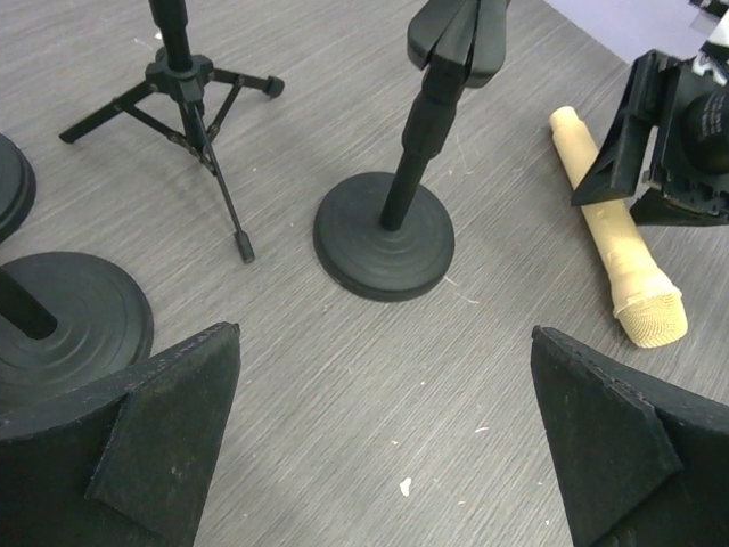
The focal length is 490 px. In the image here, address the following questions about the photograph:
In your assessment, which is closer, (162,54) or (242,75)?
(162,54)

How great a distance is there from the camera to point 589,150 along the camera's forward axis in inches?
16.84

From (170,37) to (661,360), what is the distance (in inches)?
16.35

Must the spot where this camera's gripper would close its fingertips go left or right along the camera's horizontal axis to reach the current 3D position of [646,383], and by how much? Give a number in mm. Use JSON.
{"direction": "right", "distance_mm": 49}

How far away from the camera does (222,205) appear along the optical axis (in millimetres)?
376

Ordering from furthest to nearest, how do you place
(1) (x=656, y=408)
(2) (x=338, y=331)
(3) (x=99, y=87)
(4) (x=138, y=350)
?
(3) (x=99, y=87)
(2) (x=338, y=331)
(4) (x=138, y=350)
(1) (x=656, y=408)

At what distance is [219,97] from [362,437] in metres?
0.300

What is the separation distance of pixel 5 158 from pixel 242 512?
0.283 metres

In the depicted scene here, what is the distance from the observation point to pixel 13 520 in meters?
0.064

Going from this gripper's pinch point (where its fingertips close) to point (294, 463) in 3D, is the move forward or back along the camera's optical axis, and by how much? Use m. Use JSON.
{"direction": "forward", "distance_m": 0.155}

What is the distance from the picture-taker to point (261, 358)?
330 mm

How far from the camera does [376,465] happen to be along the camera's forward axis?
311 mm

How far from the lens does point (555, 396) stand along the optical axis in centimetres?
12.4

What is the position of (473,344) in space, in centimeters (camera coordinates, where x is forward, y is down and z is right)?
(35.9, 5.3, 8.1)

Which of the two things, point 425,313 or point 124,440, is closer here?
point 124,440

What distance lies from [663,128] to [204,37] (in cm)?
38.5

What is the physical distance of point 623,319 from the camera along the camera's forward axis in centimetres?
36.8

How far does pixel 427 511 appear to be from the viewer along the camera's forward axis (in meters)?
0.304

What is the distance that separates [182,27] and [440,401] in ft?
0.923

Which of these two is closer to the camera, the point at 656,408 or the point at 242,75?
the point at 656,408

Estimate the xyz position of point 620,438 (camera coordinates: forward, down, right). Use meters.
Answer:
(0.089, 0.031, 0.048)

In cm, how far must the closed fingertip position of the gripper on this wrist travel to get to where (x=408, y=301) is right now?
21.8

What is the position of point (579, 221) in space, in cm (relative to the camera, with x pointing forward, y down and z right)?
(42.8, -4.6, 19.2)

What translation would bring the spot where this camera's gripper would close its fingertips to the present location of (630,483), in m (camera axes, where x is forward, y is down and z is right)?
(-0.064, 0.019, 0.041)

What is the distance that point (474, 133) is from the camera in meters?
0.453

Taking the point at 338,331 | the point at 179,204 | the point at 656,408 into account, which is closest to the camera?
the point at 656,408

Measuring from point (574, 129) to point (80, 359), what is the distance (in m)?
0.429
